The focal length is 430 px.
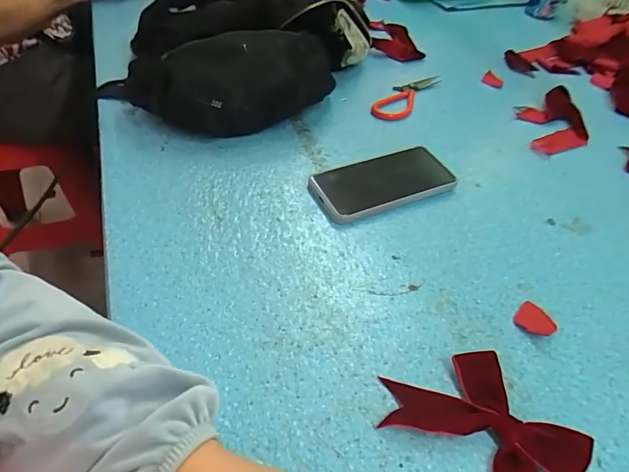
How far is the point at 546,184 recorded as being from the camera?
534 millimetres

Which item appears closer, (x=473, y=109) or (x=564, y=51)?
(x=473, y=109)

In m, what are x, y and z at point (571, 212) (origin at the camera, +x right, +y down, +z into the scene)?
(0.297, -0.027, 0.498)

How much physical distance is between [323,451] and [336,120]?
41.9cm

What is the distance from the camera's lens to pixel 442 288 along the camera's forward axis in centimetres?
41.2

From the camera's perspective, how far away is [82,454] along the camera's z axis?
0.22 metres

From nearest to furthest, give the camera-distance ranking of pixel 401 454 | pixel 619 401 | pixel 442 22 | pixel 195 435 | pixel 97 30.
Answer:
1. pixel 195 435
2. pixel 401 454
3. pixel 619 401
4. pixel 97 30
5. pixel 442 22

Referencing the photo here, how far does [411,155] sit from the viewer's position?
53.0 centimetres

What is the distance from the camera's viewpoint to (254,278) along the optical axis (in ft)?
1.32

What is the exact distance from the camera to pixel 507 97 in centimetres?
66.6

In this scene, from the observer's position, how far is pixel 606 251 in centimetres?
46.4

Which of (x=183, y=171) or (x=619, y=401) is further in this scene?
(x=183, y=171)

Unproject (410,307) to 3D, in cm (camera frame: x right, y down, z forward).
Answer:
(8.8, 6.5, 39.3)

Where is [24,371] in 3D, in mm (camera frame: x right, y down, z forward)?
(-160, 74, 238)

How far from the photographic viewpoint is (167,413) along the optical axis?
231 millimetres

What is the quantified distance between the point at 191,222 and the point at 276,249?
93 mm

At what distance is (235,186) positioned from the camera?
0.48 m

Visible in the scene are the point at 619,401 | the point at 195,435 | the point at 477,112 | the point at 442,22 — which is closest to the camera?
the point at 195,435

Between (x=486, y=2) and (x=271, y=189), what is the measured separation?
2.473 ft

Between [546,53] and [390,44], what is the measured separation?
29.6 cm

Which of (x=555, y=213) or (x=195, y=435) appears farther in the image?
(x=555, y=213)

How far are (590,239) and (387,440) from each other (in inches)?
12.92

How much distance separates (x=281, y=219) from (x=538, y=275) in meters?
0.27
